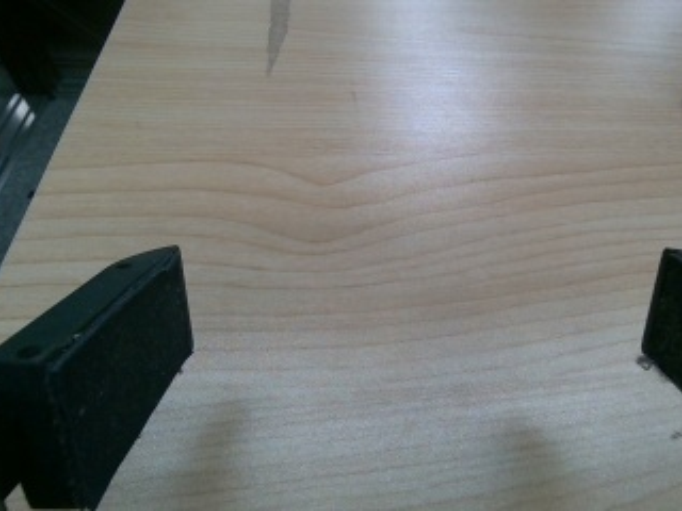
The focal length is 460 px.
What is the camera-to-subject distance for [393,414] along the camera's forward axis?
0.111 meters

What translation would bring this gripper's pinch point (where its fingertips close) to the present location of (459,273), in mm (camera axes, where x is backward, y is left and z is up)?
(-25, -19, -3)

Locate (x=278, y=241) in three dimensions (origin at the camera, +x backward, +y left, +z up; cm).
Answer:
(-14.2, 1.9, 0.4)

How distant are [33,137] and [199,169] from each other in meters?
1.333

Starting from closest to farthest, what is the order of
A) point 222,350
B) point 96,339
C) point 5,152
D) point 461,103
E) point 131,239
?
point 96,339 < point 222,350 < point 131,239 < point 461,103 < point 5,152

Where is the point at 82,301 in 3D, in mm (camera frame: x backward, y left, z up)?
(-70, 38, -7)

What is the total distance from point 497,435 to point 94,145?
0.517 ft

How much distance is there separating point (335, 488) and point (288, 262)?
6.2 cm

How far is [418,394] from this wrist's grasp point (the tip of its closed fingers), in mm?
33

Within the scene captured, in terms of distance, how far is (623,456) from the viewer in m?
0.105

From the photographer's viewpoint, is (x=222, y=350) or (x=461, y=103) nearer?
(x=222, y=350)

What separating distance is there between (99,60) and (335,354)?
164 millimetres

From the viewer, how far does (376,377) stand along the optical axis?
0.381ft

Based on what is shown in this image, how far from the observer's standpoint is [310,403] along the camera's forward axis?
0.112 metres

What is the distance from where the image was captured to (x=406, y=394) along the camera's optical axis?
114 mm

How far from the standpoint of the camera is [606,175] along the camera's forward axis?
16.4 cm

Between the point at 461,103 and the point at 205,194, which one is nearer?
the point at 205,194

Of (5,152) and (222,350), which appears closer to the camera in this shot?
(222,350)

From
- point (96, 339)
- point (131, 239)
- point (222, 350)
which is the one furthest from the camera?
point (131, 239)

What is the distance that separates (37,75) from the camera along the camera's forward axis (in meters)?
1.283

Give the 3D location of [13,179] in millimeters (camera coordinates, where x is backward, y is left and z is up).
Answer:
(-1139, 774, 180)

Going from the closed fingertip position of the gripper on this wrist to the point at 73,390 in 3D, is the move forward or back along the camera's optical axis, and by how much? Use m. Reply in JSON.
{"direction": "back", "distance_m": 0.051}

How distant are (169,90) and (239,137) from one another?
41 mm

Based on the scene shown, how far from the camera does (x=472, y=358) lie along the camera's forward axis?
0.120m

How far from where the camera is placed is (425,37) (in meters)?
0.218

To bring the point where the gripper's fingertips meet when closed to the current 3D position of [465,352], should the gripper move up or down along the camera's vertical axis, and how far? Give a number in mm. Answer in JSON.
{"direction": "down", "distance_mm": 24}
